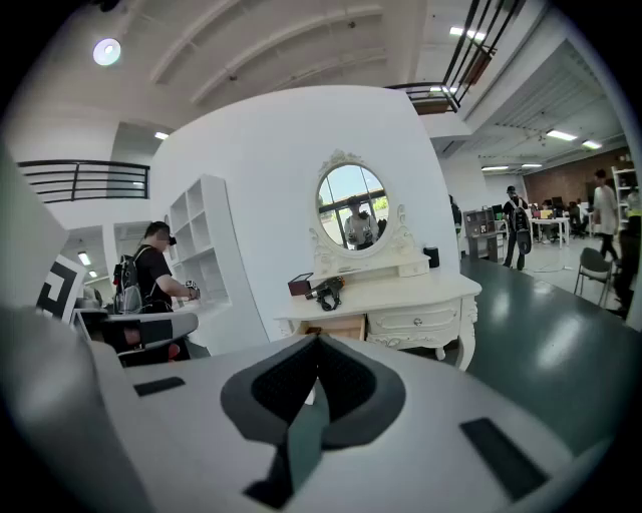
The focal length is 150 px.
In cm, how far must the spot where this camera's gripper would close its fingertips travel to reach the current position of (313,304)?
66.7

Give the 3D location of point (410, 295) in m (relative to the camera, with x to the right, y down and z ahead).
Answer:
(0.364, 0.141, 0.559)

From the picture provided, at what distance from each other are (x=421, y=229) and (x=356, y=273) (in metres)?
0.479

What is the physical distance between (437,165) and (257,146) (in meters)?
1.298

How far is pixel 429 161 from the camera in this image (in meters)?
0.713

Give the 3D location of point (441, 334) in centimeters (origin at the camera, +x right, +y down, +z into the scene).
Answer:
(47.9, 29.4, 47.4)

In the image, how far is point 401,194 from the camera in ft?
2.608

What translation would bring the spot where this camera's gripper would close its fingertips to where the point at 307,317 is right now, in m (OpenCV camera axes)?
(-0.056, 0.193, 0.526)

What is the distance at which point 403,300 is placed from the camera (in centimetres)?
53.8

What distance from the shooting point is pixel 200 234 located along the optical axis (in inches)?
41.24

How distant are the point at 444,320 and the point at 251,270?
1.331m

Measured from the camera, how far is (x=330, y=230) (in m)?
0.968

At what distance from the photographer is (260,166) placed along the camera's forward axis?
100.6 centimetres

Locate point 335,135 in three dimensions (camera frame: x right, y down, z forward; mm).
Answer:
(89, -810, 811)

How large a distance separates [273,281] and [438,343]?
1131mm

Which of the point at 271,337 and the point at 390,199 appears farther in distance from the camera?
the point at 271,337

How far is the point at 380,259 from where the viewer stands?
88.8cm

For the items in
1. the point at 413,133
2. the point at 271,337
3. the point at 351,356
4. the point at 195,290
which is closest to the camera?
the point at 351,356

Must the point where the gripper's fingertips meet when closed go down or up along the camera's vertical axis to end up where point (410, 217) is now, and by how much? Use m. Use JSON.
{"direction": "up", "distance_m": 0.309}

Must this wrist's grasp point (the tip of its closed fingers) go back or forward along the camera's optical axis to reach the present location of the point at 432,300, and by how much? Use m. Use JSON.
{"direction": "forward", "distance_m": 0.363}

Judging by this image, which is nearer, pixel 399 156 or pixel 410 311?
pixel 410 311

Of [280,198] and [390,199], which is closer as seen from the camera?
[390,199]

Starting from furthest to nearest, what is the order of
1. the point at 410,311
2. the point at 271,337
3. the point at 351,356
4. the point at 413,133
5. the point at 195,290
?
1. the point at 271,337
2. the point at 195,290
3. the point at 413,133
4. the point at 410,311
5. the point at 351,356

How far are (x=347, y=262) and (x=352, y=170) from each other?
0.579m

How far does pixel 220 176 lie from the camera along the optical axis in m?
1.139

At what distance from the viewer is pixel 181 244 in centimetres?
113.2

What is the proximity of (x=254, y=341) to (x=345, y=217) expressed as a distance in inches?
49.40
